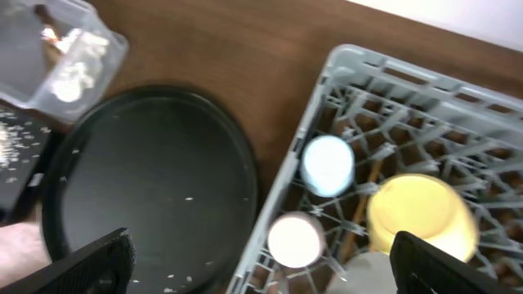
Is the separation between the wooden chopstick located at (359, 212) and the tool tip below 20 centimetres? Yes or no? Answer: no
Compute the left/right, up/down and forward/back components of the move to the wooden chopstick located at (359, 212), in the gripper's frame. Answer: 13.9 centimetres right, 16.9 centimetres down and 23.0 centimetres forward
